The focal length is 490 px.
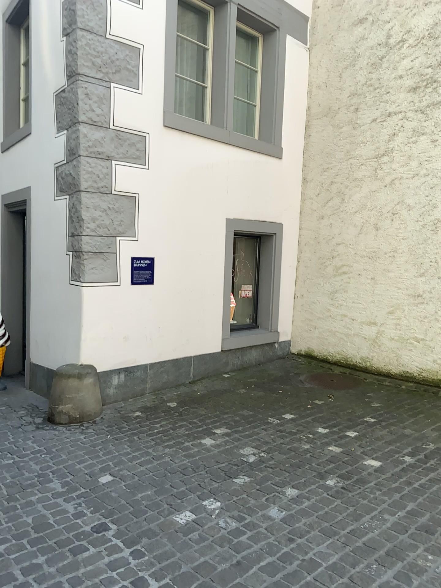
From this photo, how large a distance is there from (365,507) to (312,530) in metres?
0.40

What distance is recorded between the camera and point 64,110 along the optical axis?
4387 mm

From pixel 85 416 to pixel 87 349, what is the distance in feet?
2.00

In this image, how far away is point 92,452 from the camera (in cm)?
362

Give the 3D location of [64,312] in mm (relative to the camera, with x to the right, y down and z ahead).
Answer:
(-1559, 199, 4875)

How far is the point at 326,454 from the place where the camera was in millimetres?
3469

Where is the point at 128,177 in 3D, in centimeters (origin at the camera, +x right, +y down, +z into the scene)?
(-90, -112, 475)

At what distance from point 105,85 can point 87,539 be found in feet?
12.3

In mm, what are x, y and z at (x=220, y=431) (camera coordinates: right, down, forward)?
(-8, 1121, 3947)

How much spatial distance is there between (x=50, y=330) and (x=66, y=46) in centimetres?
265

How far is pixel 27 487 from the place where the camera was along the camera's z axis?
311 cm

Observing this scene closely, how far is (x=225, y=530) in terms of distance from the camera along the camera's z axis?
8.33 ft

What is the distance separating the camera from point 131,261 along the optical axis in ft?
15.8

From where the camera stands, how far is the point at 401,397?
194 inches

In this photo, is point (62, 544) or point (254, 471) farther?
point (254, 471)

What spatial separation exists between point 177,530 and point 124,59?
4.05 meters

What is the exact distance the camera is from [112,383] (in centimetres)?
500

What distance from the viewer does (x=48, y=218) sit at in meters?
4.91

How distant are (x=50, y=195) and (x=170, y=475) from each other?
3.03 meters
